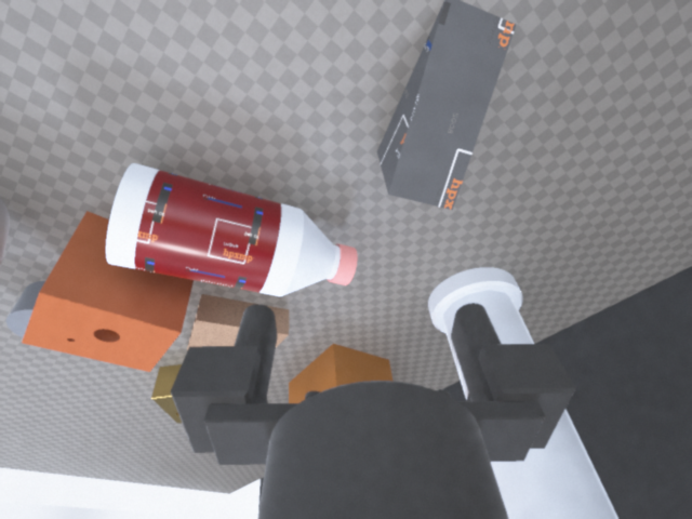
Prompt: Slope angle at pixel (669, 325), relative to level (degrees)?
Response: 90 degrees

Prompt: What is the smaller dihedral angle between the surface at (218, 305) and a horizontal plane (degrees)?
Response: 90 degrees

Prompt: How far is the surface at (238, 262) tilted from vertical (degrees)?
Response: 71 degrees

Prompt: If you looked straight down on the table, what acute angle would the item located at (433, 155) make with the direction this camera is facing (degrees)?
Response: 24 degrees

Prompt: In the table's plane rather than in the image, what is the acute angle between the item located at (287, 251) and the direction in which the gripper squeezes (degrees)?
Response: 23 degrees

